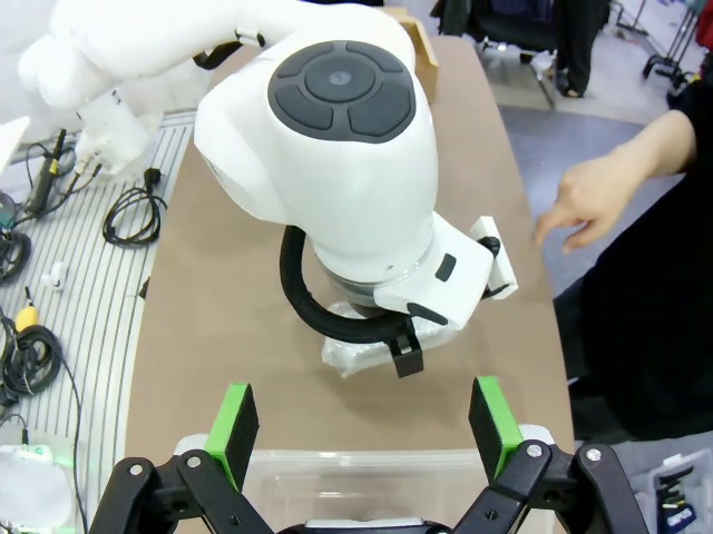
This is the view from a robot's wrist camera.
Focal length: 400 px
Is the spot at (68, 345) at a shallower depth than the spot at (667, 48)?
Yes
The spot at (577, 200) farther than the spot at (477, 297) by? Use m. Reply in plain English.
Close to 0.15 metres.
Which is nearest the camera out of the spot at (305, 517) and the spot at (583, 256)? Reply in plain English.
The spot at (305, 517), I think.
Find the real distance, not the image one, between the spot at (305, 517) and the spot at (586, 432). Use m. Reply in plain English.
I'd say 0.60 metres.
What's the distance to the spot at (586, 432) from the camera position? Use m. Reply in plain English.
Looks like 0.70 metres.
how far between the spot at (477, 297) and the spot at (577, 200)
Use m. Reply in plain English.
0.25 metres or so.
Tell me the distance between the spot at (68, 345) and the spot at (583, 256). Use m. Reply in plain English.
Close to 1.84 metres.
